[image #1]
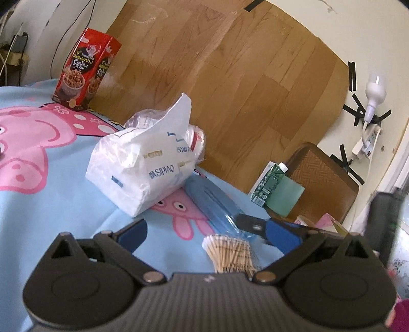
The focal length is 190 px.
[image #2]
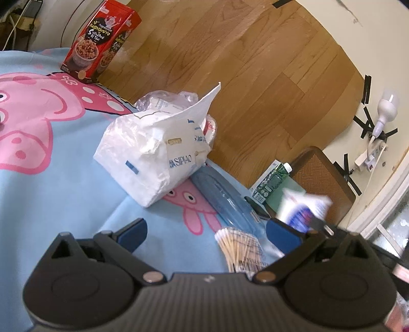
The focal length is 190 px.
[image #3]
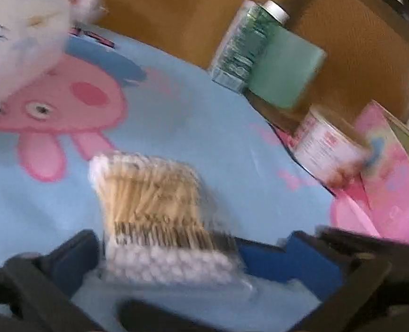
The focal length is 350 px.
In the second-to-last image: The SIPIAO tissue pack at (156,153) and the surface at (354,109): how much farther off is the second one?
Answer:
0.275 m
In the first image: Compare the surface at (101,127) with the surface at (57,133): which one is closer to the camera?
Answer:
the surface at (57,133)
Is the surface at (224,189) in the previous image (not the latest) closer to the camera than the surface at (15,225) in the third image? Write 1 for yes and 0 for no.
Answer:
0
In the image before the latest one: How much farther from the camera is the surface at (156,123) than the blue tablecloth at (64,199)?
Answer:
0.047 m
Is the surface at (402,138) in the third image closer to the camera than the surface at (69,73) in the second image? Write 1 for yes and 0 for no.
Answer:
0
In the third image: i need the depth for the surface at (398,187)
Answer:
0.325 m
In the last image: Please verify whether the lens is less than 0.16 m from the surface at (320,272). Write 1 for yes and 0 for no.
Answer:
1
